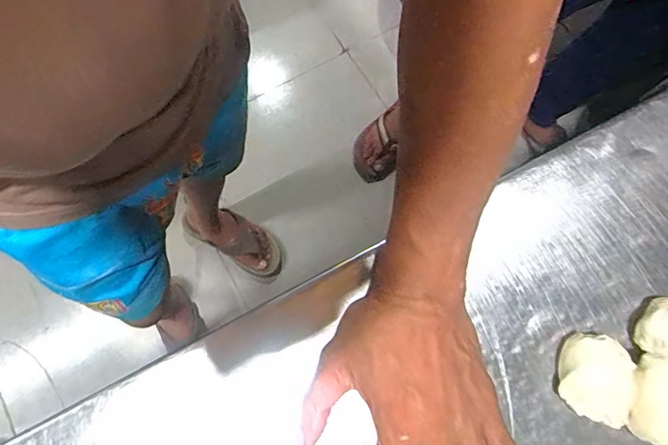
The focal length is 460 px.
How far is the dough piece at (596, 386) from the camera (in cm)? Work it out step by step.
Edge pixels: (595, 333), (595, 422)
Actual size ≈ 5.9 cm
Apparent size = 422 - 333 = 89 px
Depth = focal length · actual size / apparent size = 460 · 5.9 / 89 = 30.5 cm
